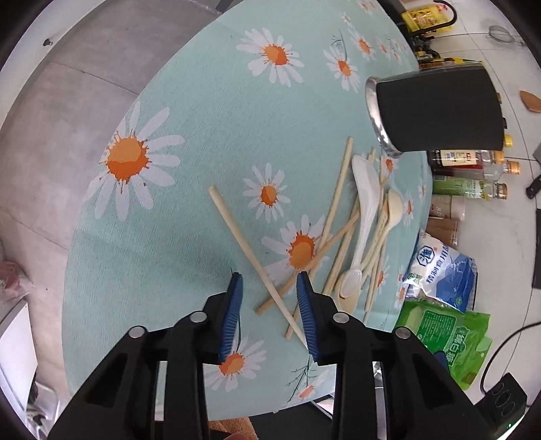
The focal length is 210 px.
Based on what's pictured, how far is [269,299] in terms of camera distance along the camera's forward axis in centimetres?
14.5

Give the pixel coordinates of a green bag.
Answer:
[446, 338]

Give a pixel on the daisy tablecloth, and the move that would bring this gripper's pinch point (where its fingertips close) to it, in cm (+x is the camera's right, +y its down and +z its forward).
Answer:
(202, 112), offset (-4.0, -10.2, -2.6)

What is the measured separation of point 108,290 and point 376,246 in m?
0.25

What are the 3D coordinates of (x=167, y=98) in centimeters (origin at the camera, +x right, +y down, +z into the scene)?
(-5.9, -7.2, 9.1)

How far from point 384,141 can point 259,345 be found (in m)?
0.26

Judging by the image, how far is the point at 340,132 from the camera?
6.77 inches

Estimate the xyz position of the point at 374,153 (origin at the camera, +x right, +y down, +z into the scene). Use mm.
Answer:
(114, -82, 203)

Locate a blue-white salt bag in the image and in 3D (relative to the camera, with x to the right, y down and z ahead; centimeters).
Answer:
[439, 274], at (32.0, 9.1, 29.5)

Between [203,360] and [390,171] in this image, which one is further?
[390,171]

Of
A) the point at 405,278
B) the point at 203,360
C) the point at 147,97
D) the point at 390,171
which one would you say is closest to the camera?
the point at 203,360

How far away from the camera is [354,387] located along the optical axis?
44mm

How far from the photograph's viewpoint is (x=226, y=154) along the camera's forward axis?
11.7 centimetres

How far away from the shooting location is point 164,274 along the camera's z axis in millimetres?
104

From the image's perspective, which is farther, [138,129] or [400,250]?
[400,250]

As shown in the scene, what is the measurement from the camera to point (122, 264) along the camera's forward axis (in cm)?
8.9

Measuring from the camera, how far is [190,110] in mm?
100

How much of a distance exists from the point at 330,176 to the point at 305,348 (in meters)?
0.16

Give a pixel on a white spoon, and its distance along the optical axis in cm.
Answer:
[363,202], 17.1 cm

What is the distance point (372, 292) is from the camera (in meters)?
0.23

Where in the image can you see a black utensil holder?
[436,112]

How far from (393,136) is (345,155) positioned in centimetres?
9.5

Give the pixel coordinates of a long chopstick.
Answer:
[252, 257]
